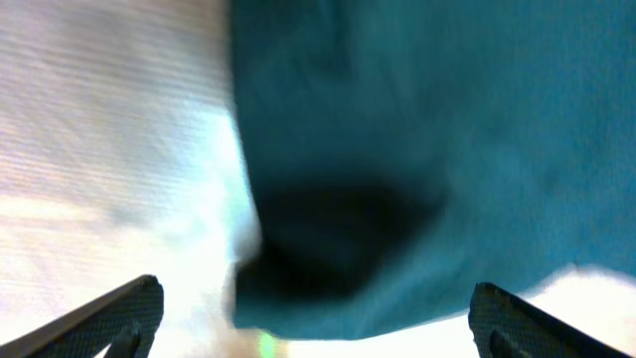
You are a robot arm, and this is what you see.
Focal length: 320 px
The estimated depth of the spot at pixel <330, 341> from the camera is 23.7cm.
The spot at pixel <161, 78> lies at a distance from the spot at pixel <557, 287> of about 24.2cm.
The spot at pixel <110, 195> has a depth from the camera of 14.4cm.
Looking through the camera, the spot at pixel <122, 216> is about 15.3cm away.
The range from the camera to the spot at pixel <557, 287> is 19.7cm.
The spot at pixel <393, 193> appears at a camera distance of 14.6cm.
